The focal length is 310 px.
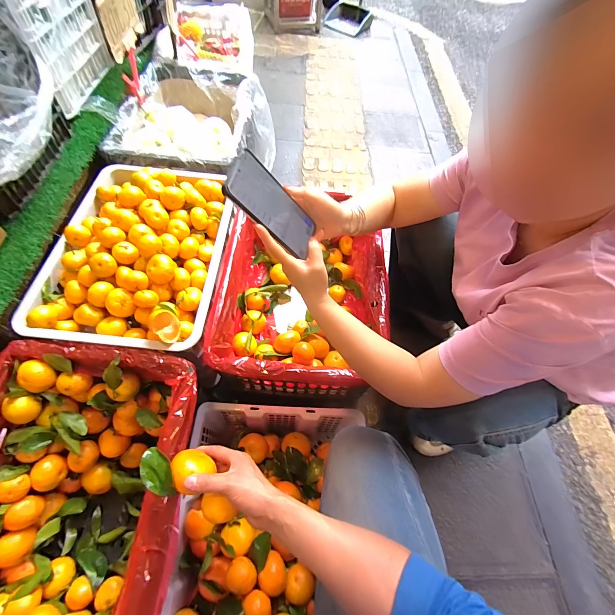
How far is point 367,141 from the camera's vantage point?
1.329 metres

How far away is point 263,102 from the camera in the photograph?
1.001m

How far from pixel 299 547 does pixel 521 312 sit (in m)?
0.387

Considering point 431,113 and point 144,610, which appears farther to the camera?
point 431,113

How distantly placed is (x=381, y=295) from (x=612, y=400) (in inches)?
16.27

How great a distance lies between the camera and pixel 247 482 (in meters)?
0.414

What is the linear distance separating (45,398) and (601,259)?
2.735ft

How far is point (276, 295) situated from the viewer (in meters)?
0.796

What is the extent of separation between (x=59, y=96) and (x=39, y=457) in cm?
75.3

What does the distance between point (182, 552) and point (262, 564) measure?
0.463 feet

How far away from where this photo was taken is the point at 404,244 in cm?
66.3

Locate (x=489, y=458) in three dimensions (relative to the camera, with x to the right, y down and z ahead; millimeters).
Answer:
(449, 373, 759)

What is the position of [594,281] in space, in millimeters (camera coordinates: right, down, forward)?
(291, -26, 313)

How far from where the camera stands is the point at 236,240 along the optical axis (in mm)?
675

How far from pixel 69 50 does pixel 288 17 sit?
4.798ft

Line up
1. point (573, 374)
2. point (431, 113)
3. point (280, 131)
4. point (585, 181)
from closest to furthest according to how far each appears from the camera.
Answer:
point (585, 181), point (573, 374), point (280, 131), point (431, 113)

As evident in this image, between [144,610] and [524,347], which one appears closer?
[524,347]

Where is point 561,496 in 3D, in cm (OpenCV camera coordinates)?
(61.6, 45.7, 74.7)

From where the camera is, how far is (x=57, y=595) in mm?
528

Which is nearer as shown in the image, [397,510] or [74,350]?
[397,510]

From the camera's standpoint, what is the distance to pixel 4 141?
1.725 feet

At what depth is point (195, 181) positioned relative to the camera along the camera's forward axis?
30.00 inches

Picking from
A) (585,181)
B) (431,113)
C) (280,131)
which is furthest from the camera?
(431,113)
